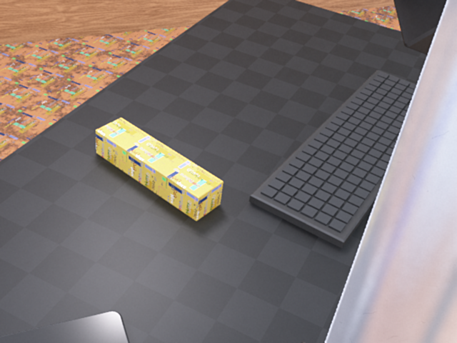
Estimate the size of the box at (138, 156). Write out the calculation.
Real span ~ 18.7 cm
Edges: (96, 130), (216, 205)
Span in pixels = sqrt((216 - 96)**2 + (205 - 130)**2) = 142 px
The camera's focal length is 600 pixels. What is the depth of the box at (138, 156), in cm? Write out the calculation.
Distance from the camera = focal length * real span / span in pixels = 600 * 18.7 / 142 = 79.0 cm
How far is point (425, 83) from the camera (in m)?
0.262
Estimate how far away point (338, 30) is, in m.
1.192
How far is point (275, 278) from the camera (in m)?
0.665
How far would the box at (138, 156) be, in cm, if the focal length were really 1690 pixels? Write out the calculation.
Distance from the camera = focal length * real span / span in pixels = 1690 * 18.7 / 142 = 222.6 cm
